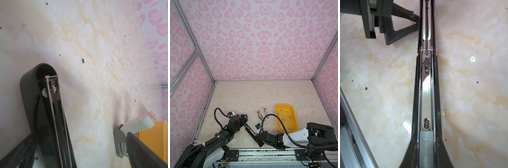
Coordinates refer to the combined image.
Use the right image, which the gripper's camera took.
[request] Determine whether point column 495, row 148 or point column 394, row 64 is closer to the camera. Reply in plain English.
[reply] From the camera's viewpoint, the closer of point column 495, row 148 and point column 394, row 64 is point column 495, row 148.
[request] Depth estimate for point column 348, row 121, please. Use inches. Reply in plain English.
[reply] Seen from the camera, point column 348, row 121 lies at a depth of 6.5 inches.
[request] Estimate depth: the aluminium rail @ column 346, row 116. Use inches. Reply in plain English.
[reply] Judging by eye, the aluminium rail @ column 346, row 116 is 6.6 inches from the camera.
[request] Work out how far point column 378, row 69 is from the camera's viewpoint. Use inches. Reply in plain English.
[reply] From the viewpoint of this photo, point column 378, row 69 is 7.2 inches away.
[request] In terms of distance to the camera, which is greater: point column 498, row 117 or point column 406, row 115? Reply in plain English.
[reply] Measured from the camera, the farther of point column 498, row 117 and point column 406, row 115 is point column 406, row 115.
[request] Depth reading at point column 442, row 90? Use inches. Reply in plain English.
[reply] The distance from the camera to point column 442, row 90 comes out to 5.1 inches.
